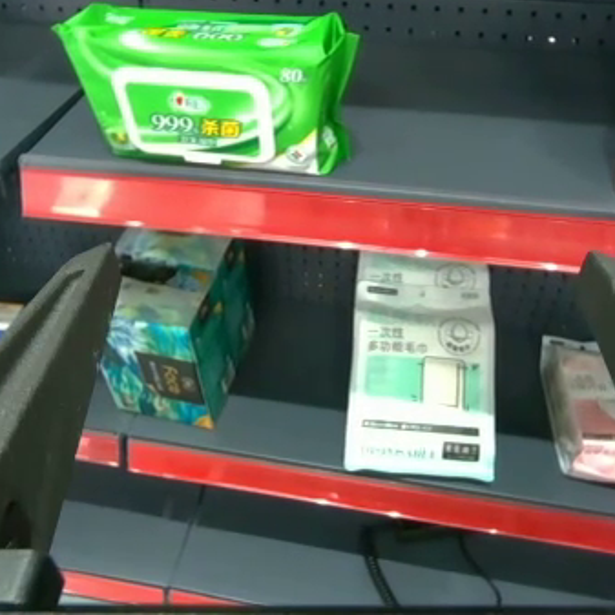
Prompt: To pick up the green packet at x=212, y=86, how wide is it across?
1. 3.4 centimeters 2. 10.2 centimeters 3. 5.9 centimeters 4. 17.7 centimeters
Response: 2

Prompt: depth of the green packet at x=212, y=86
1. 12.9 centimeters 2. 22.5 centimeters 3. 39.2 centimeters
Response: 3

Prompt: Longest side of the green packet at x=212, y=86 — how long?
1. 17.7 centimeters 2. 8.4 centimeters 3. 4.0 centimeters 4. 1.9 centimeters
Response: 1

